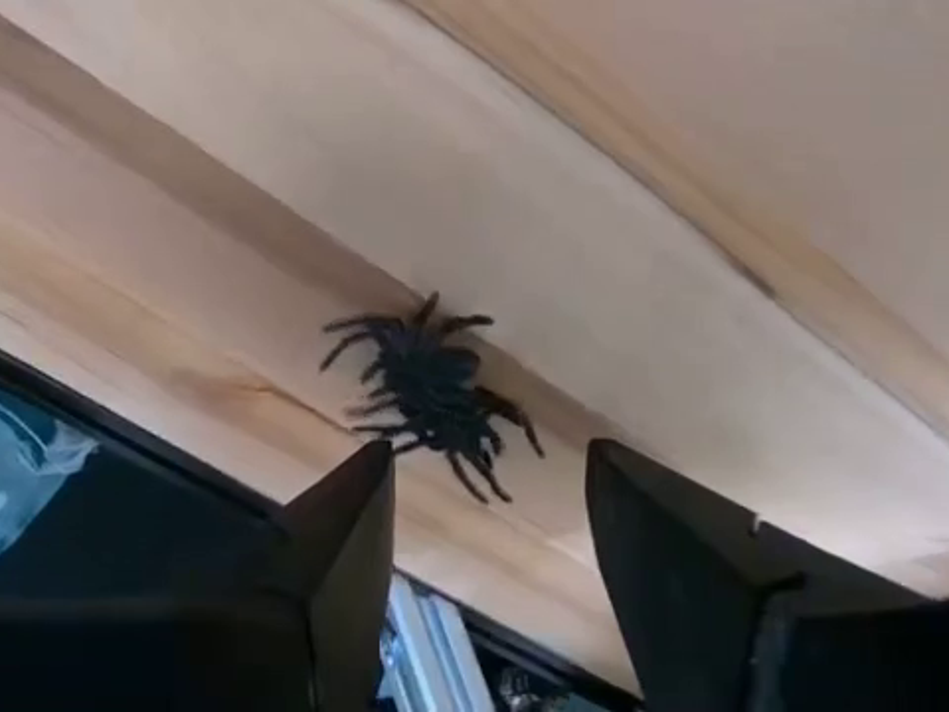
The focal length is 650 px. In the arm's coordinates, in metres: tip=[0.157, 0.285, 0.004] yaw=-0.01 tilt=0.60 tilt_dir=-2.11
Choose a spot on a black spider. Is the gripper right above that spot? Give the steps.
Black spider: pixel (428, 386)
Going straight down, the gripper lands at: (515, 424)
Offset right in the image ≈ -0.016 m
Offset up in the image ≈ 0.007 m
Image right, in the arm's axes = (cos(yaw), sin(yaw)) = (cos(-0.01), sin(-0.01)) = (1.000, -0.010)
Image up, in the arm's axes = (-sin(yaw), cos(yaw)) = (0.010, 1.000)
Move = offset right * image right + offset up * image up = -0.016 * (1.000, -0.010) + 0.007 * (0.010, 1.000) = (-0.016, 0.007) m
Goal = tip + move = (0.157, 0.285) + (-0.016, 0.007) = (0.141, 0.292) m
Distance to move = sqrt((-0.016)^2 + 0.007^2) = 0.017 m
Lined up (within 0.02 m)? 0.017 < 0.02, so yes
